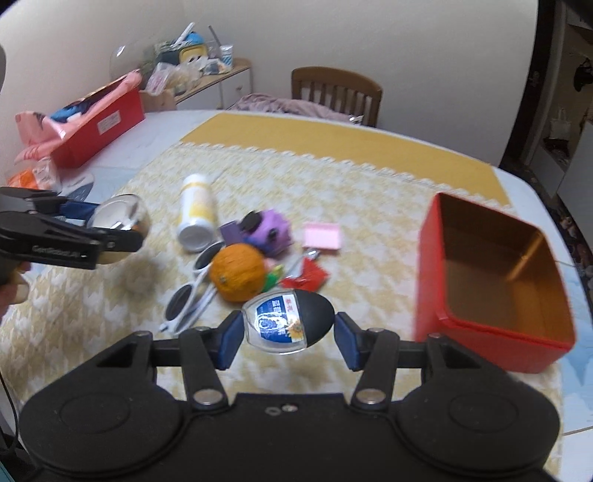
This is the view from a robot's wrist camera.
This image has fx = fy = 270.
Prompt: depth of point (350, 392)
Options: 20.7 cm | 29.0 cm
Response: 20.7 cm

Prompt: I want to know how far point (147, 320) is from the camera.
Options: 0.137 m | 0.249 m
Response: 0.249 m

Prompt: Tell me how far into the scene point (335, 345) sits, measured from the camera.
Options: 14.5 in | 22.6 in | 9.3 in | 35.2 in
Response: 9.3 in

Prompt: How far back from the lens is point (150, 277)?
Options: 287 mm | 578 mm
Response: 287 mm

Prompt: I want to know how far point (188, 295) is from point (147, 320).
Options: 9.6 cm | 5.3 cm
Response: 5.3 cm

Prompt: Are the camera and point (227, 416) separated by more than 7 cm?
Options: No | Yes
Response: No

